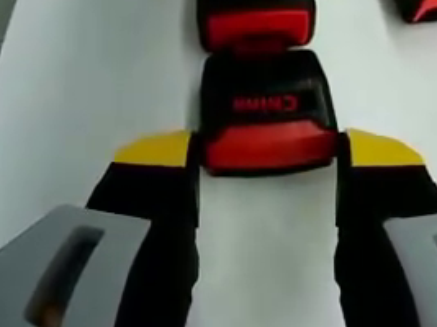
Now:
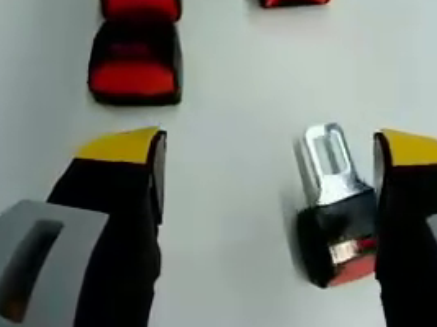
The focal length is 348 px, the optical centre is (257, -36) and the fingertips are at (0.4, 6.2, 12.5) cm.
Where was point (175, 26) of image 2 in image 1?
[315, 58]
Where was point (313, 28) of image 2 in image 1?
out of view
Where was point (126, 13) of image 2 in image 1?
[239, 42]
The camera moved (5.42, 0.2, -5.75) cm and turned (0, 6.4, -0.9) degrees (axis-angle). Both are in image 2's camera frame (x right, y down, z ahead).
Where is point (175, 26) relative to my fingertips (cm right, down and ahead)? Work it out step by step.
Same point in image 1: (315, 58)
Lens distortion: small
Without the rotation = (315, 58) rotated by (0, -6.4, 0.9) degrees = (274, 57)
Parallax in x = 274 − 175 = 99 px
Pixels from centre = 274 − 257 = 17 px
Depth = (focal length × move right − pixels from centre × move ahead) / parallax = (348 × 5.42 − 17 × (-5.75)) / 99 = (1886.16 − (-97.75)) / 99 = 1983.91 / 99 = 20.0 cm
Right of the camera = (x − centre x) × depth / focal length = (175 − 257) × 20.0 / 348 = -4.7 cm
Down from the camera = (y − centre y) × depth / focal length = (26 − (-36)) × 20.0 / 348 = 3.6 cm
Offset = (right, down, depth) − fingertips = (-4.7, 3.6, 20.0) − (0.4, 6.2, 12.5) = (-5.1, -2.6, 7.5) cm
Between the fingers? no
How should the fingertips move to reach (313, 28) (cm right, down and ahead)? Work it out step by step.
Same point in image 1: out of view, so can't triangulate
Depth ≈ 22.6 cm
Right of the camera ≈ 3.7 cm
Down from the camera ≈ 4.3 cm
Offset = (right, down, depth) − fingertips = (3.7, 4.3, 22.6) − (0.4, 6.2, 12.5) = (3.3, -1.9, 10.1) cm
Between the fingers? no
